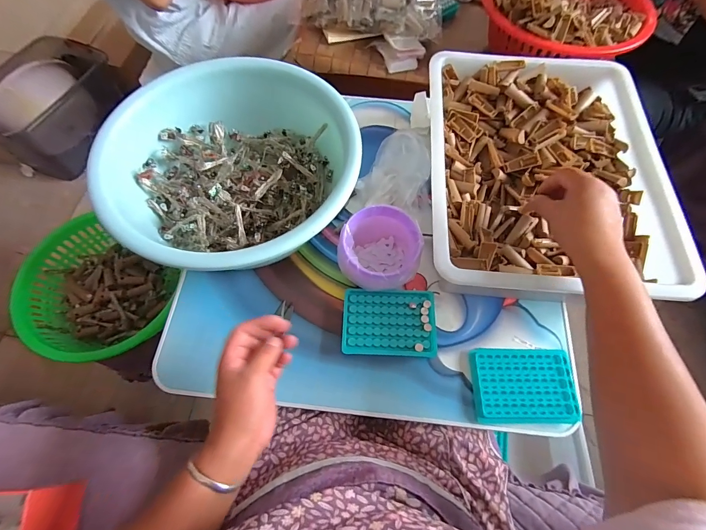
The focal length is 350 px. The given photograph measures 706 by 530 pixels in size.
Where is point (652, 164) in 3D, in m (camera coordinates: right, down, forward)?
(0.422, -0.140, 0.489)

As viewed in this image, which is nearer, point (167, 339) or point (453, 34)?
point (167, 339)

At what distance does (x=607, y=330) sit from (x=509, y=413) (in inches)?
7.00

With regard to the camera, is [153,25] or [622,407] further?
[153,25]

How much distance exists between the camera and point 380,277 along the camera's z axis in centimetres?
45.9

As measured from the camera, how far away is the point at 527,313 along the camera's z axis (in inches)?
20.80

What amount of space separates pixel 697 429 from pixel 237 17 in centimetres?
117.4

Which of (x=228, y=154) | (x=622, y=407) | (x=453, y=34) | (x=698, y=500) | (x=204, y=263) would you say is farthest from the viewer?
(x=453, y=34)

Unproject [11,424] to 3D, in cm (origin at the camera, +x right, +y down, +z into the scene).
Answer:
(-52.6, 24.7, 53.6)

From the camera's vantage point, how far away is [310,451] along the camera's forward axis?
0.411 meters

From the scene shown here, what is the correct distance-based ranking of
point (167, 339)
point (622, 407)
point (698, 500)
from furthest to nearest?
1. point (167, 339)
2. point (622, 407)
3. point (698, 500)

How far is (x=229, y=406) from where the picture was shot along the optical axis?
1.084 ft

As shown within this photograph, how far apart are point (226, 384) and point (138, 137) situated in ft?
1.364

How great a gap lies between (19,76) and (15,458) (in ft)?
3.609

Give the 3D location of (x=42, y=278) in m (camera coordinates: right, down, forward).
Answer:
(-0.635, 0.028, 0.711)

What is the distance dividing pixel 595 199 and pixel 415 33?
1.953 ft

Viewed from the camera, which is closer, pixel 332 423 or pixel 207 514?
pixel 207 514

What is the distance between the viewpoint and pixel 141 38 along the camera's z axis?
0.907 meters

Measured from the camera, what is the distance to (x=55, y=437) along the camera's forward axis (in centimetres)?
51.7

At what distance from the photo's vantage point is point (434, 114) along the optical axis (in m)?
0.524

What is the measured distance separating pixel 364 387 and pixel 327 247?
0.735ft

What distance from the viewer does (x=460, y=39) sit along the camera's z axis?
863mm

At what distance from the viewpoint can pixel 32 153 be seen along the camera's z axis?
108.9 centimetres
